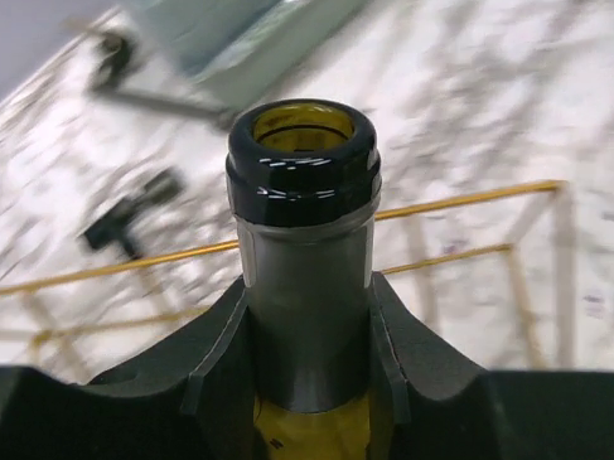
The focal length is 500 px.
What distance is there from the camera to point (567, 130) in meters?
0.464

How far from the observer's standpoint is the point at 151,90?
59.4cm

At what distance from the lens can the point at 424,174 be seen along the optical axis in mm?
492

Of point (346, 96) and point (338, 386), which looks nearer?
point (338, 386)

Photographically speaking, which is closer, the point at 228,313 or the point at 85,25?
the point at 228,313

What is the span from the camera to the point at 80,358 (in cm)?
54.6

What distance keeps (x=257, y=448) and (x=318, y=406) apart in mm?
21

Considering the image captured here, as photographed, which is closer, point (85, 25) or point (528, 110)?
point (528, 110)

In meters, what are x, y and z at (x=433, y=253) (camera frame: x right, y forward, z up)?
(0.123, 0.473, -0.023)

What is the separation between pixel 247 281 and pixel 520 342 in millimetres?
395

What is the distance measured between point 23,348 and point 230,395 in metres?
0.560

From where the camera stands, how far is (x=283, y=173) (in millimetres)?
88

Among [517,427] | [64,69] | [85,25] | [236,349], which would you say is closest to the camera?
[517,427]

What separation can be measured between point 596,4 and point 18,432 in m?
0.600

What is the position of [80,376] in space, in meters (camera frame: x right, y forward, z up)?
(-0.241, 0.542, -0.156)

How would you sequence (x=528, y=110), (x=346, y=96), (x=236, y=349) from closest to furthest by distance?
(x=236, y=349) < (x=528, y=110) < (x=346, y=96)

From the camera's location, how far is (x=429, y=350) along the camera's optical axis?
0.086 metres

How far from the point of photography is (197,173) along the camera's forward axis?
55.8cm

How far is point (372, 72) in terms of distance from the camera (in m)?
0.529

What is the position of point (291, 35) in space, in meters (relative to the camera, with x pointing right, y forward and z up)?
(-0.015, 0.493, 0.195)

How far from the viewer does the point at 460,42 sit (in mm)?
511

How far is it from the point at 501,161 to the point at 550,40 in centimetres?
14.1

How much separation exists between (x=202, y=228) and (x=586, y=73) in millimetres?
427
